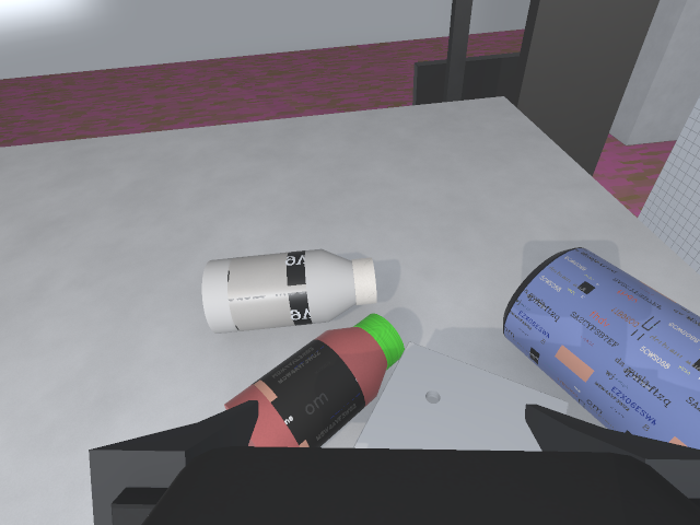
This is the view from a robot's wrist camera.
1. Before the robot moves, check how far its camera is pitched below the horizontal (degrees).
~42 deg.
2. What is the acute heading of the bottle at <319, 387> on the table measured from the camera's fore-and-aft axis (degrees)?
~51 deg.
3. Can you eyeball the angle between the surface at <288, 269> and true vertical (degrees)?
~75 deg.
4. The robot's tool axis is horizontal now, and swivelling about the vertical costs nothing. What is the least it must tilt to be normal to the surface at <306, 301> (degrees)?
~24 deg.
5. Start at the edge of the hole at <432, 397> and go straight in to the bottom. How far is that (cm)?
~0.5 centimeters.
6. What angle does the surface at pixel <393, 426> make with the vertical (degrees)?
~90 deg.
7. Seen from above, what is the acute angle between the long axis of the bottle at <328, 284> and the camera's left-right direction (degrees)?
~5 deg.
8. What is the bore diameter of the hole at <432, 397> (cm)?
~0.6 centimeters.
